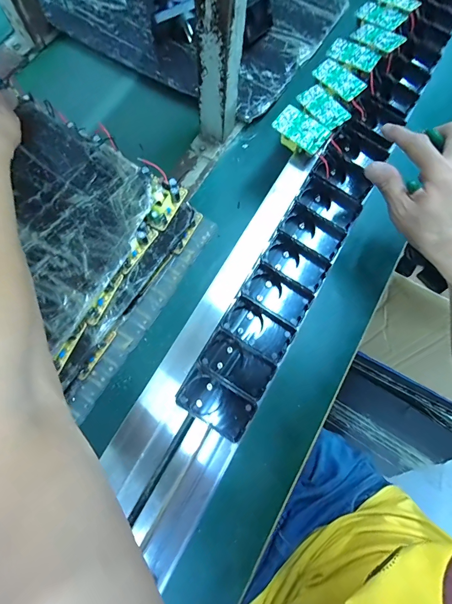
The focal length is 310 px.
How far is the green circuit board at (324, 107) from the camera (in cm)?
38.3
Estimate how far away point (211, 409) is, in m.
0.30
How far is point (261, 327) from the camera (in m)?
0.32
